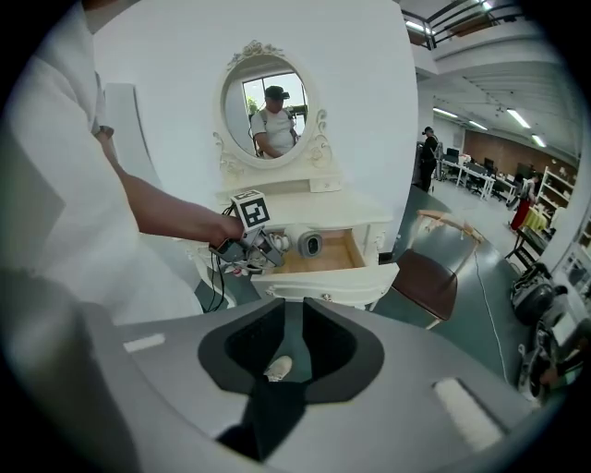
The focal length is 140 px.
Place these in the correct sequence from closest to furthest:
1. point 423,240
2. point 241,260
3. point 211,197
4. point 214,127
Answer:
point 241,260 < point 214,127 < point 423,240 < point 211,197

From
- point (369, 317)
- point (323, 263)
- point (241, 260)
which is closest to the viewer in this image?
point (369, 317)

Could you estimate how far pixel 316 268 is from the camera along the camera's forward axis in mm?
501

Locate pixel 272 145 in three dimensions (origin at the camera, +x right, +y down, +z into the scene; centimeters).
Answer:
(-12.9, -51.1, 73.0)

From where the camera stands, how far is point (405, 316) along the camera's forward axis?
776mm

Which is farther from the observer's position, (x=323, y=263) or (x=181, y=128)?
(x=181, y=128)

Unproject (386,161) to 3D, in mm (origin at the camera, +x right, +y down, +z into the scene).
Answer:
(555, -437, 703)

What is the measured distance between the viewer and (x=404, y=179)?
0.76m

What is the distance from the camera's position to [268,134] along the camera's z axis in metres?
0.70

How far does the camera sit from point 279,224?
52.3 centimetres

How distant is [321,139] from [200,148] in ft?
2.48

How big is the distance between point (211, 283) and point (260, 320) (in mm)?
907

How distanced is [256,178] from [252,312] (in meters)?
0.82

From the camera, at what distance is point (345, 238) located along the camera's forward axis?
0.57 metres

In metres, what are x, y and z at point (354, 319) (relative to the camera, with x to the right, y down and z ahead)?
(0.034, 0.050, 0.070)

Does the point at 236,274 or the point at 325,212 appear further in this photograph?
the point at 236,274

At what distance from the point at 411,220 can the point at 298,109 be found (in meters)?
2.02

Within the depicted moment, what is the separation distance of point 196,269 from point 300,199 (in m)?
1.33

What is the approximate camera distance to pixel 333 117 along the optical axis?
0.59 metres

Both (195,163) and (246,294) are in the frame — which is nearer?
(195,163)

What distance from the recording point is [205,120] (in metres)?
0.61

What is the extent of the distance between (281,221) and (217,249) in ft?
0.99

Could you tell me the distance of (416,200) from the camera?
2135mm
